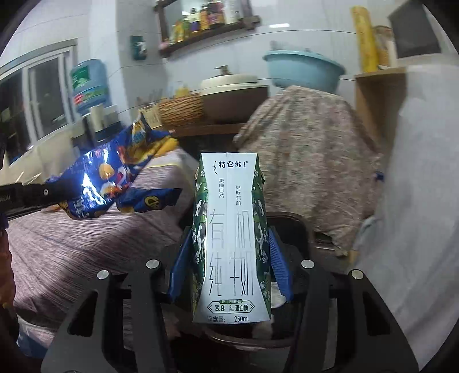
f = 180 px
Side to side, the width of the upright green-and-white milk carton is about five centimetres.
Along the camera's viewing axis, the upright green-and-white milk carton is ten centimetres out.
